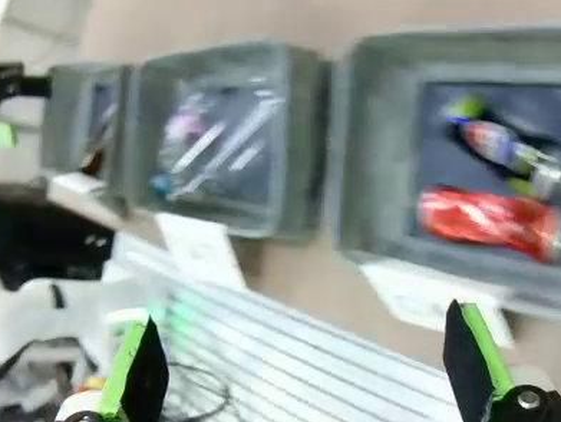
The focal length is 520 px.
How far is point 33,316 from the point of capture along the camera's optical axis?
0.884m

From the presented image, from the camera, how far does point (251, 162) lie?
70.2cm

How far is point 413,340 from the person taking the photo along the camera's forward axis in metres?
0.528

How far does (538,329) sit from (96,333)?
82.9 centimetres

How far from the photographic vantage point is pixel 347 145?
509 millimetres

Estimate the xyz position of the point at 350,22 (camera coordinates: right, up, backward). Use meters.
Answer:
(0.087, 0.234, -0.620)

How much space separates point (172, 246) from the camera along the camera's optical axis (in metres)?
0.702

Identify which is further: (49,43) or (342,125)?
(49,43)

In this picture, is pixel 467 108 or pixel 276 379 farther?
pixel 276 379

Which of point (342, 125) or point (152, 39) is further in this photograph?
point (152, 39)

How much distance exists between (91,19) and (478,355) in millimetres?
1190

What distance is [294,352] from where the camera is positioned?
0.799 m

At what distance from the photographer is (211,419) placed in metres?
0.909

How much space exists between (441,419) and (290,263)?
0.941 ft

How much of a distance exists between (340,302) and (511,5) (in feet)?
1.248

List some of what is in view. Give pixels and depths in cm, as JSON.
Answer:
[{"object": "basket", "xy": [372, 137], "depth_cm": 53.2}]

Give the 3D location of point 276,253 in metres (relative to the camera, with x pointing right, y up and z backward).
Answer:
(-0.006, -0.054, -0.666)

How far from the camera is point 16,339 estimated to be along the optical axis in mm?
859
